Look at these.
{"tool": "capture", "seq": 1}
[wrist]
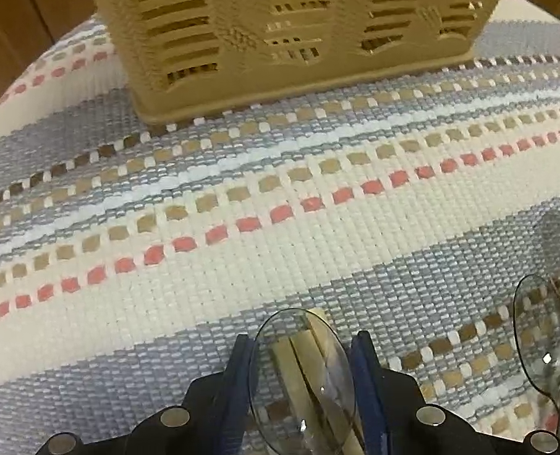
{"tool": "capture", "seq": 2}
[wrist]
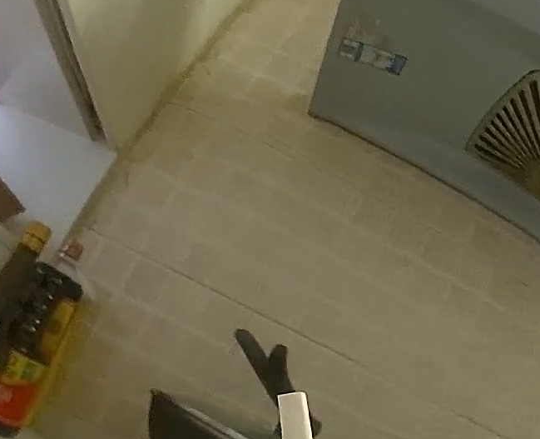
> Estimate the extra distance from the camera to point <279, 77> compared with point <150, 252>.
Around 6.3 inches, I think.
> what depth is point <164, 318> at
It's about 33.0 inches away.
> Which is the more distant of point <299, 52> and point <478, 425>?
Point <299, 52> is the more distant one.
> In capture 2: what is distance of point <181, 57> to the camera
It's 38.4 inches away.
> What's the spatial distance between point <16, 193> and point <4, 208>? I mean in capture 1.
Estimated: 0.4 inches.
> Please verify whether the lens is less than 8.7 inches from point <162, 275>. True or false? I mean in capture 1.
True
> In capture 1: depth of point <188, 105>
It's about 6.3 inches away.
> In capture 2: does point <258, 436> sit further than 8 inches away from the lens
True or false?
True
